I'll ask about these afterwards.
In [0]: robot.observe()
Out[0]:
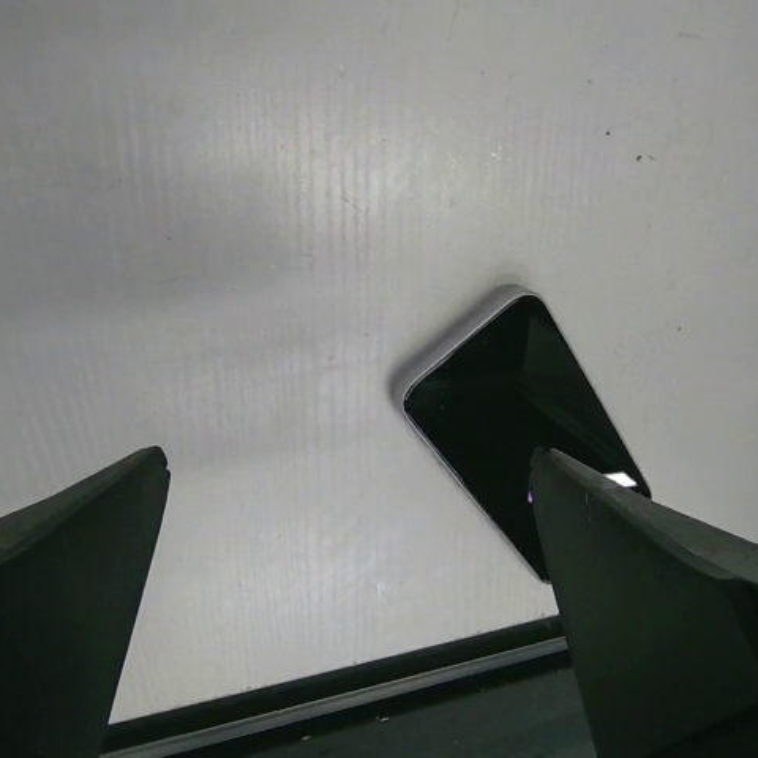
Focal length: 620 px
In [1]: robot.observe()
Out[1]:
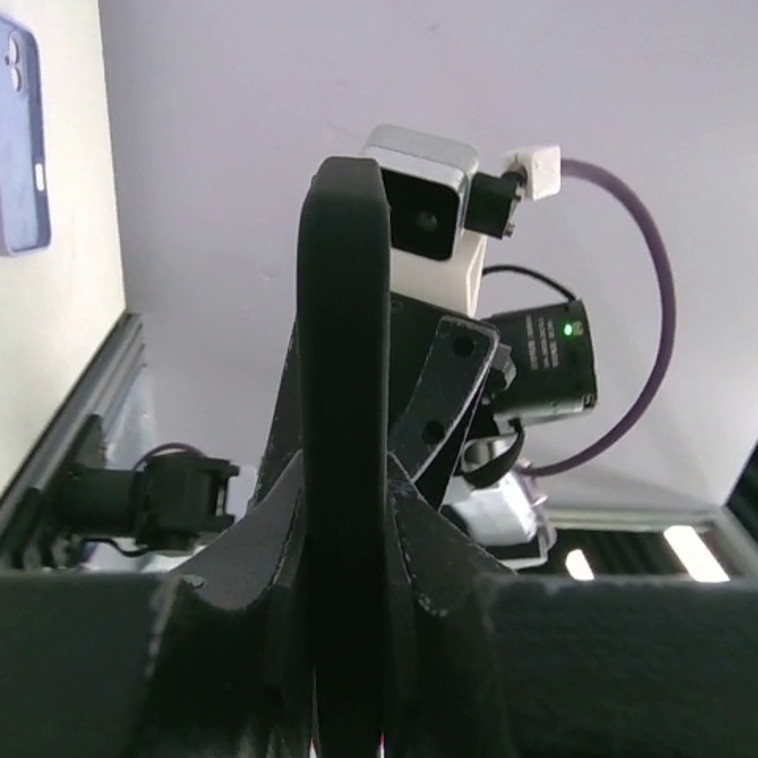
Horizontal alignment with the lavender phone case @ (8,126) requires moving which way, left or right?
left
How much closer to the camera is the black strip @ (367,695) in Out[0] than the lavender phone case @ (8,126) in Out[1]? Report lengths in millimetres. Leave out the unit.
112
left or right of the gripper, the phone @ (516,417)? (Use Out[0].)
right
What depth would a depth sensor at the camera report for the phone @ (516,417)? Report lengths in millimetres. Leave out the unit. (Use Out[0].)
258
